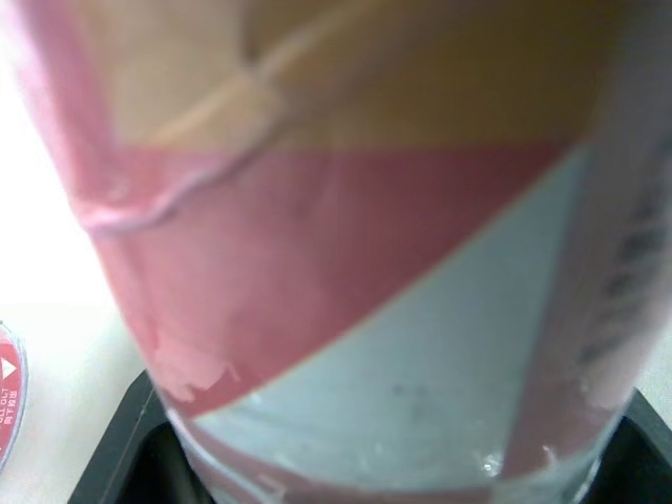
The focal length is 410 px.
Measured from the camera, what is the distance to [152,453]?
0.065 m

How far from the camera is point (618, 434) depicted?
66mm

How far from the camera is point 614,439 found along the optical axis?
6.7 centimetres

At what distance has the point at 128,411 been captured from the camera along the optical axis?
0.064m

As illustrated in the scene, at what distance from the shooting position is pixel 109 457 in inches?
2.32
